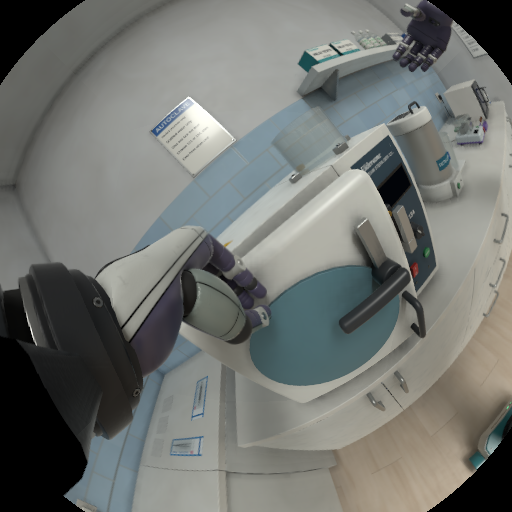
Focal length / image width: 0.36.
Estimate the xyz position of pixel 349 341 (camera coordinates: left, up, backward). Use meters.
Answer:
(-0.134, -0.123, -0.223)

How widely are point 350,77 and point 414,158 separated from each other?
60.8cm

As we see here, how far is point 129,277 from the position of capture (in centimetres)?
5.4

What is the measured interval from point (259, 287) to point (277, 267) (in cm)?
3.1

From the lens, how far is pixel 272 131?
24.63 inches

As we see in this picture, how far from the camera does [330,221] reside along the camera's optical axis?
0.17 metres

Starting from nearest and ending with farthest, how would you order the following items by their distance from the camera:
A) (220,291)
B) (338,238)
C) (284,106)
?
(220,291) → (338,238) → (284,106)

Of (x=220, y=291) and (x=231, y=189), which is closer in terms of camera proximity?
(x=220, y=291)

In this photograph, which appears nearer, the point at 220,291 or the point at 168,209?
the point at 220,291

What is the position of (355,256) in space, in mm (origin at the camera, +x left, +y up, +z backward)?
(-110, -1, -185)

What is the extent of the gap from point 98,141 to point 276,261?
1.01m

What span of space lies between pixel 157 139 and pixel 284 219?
706 millimetres

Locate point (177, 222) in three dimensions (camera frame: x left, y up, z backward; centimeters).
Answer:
(31.7, 13.5, -69.6)

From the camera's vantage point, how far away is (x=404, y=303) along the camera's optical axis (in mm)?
214

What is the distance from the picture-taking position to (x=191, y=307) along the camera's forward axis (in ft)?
0.26

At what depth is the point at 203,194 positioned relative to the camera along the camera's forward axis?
2.218 ft

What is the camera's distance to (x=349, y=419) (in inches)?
13.66

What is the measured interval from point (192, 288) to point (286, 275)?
4.97 inches

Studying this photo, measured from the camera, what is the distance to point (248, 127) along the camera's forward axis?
613mm

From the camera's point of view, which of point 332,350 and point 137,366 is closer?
point 137,366

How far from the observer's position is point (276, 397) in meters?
0.39

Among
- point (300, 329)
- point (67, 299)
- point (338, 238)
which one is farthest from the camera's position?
point (300, 329)

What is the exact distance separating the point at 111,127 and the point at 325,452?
1.98 m
